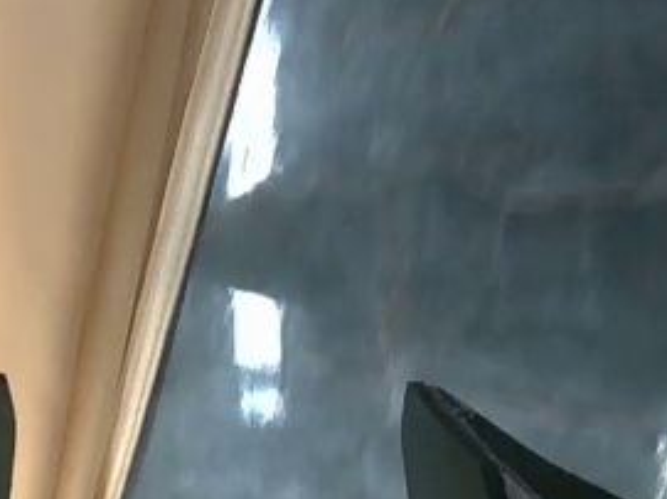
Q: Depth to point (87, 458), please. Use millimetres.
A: 192 mm.
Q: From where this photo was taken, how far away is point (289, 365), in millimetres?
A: 177 mm.
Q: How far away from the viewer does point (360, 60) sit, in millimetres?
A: 156 mm.
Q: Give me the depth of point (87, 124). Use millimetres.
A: 168 mm.
